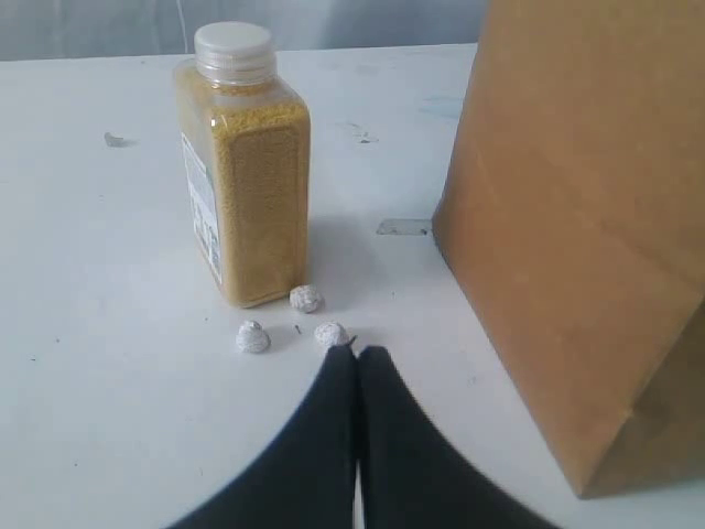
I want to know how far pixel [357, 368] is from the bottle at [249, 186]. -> ~19.4 centimetres
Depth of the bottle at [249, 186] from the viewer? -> ~28.2 centimetres
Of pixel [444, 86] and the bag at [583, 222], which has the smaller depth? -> The bag at [583, 222]
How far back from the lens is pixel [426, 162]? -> ~49.8 centimetres
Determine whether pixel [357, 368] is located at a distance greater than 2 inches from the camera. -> Yes
